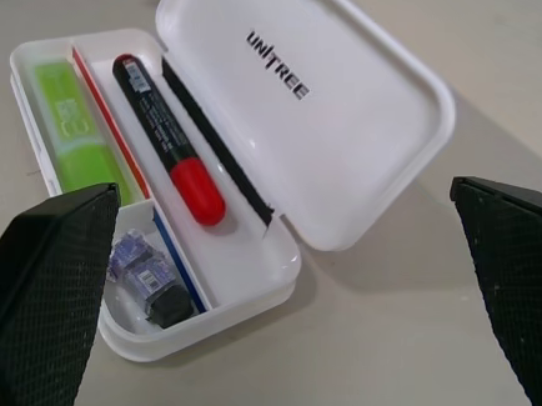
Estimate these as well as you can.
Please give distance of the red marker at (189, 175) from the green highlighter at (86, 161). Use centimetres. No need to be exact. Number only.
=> 5
